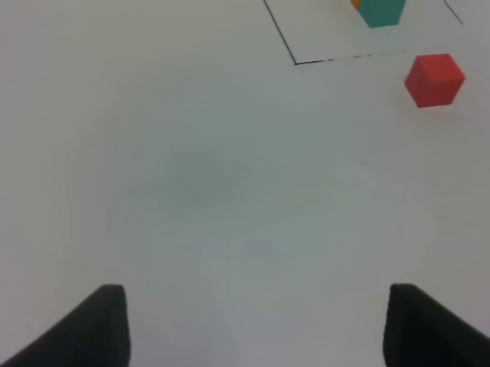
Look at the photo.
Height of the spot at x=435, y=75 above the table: 3.8 cm.
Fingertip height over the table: 22.1 cm.
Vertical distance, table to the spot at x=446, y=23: 0.0 cm.
